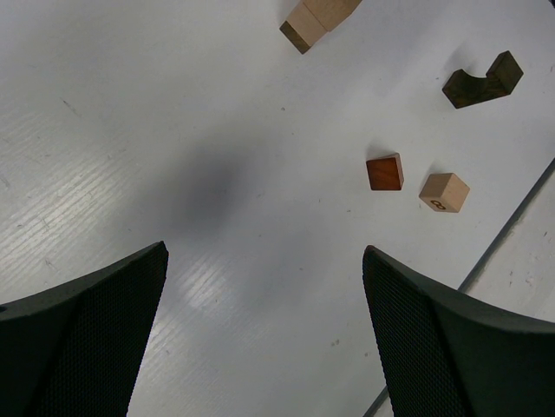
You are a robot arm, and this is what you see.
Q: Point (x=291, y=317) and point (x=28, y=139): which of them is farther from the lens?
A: It would be point (x=291, y=317).
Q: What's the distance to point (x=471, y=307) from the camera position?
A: Around 81 millimetres.
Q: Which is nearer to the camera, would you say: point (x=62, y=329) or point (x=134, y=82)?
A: The closer one is point (x=62, y=329).
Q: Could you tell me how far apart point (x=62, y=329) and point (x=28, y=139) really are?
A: 204 millimetres or so.
